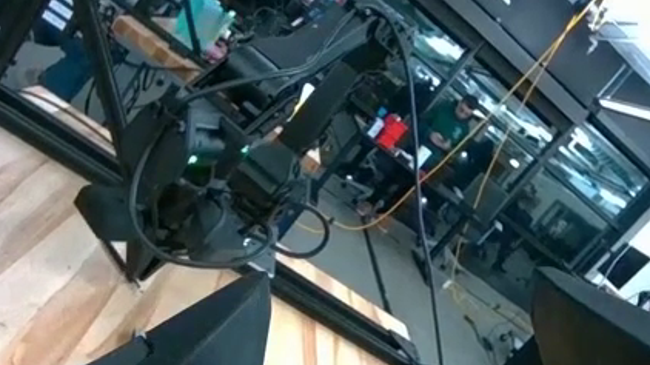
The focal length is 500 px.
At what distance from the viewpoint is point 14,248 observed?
1.610 feet

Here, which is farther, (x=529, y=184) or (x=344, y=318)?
(x=529, y=184)

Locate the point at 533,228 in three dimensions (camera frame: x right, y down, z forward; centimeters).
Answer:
(185.1, 40.7, 428.4)

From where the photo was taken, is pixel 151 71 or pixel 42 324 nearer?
pixel 42 324

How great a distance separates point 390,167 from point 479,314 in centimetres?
158.3

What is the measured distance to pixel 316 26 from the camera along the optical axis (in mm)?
538

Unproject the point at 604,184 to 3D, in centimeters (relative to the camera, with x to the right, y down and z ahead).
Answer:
(245.3, 1.0, 420.3)

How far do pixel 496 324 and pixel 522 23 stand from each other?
2.618m

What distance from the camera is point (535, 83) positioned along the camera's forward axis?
407.0 centimetres

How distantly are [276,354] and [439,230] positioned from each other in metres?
3.841

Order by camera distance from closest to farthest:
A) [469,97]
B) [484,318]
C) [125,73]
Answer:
[125,73] < [469,97] < [484,318]

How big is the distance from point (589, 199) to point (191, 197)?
447.2cm

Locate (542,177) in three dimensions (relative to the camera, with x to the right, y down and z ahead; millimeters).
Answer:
(1891, -42, 4208)

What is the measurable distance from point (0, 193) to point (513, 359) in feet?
11.769

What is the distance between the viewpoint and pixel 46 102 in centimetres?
76.9

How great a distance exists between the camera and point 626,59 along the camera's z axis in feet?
13.263

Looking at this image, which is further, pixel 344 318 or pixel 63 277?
pixel 344 318

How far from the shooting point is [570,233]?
4.276 m

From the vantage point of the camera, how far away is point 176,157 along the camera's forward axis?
42.5 centimetres

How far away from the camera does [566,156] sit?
417.8cm

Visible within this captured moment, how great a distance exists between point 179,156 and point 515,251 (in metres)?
4.363

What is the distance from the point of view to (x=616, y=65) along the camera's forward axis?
406.2 cm

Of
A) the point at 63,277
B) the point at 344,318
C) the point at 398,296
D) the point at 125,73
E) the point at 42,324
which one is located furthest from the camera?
the point at 398,296
